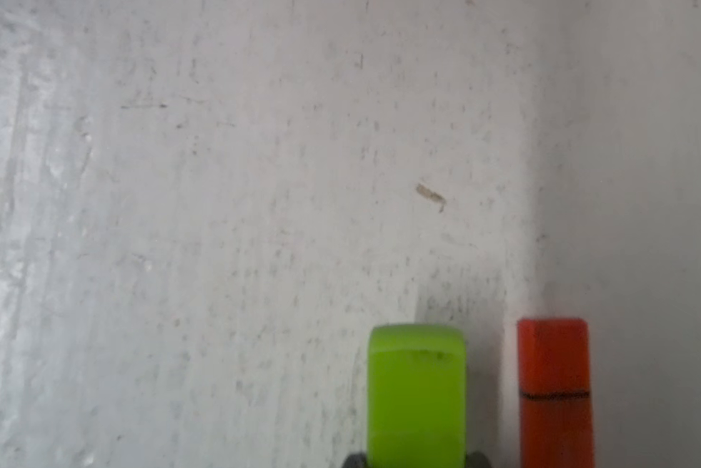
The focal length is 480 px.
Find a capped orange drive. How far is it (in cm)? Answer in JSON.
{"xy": [557, 449], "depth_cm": 11.4}
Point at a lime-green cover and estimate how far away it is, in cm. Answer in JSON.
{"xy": [419, 449], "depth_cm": 8.9}
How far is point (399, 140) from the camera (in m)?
0.123
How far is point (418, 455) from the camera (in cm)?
8.9
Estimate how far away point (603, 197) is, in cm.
13.4
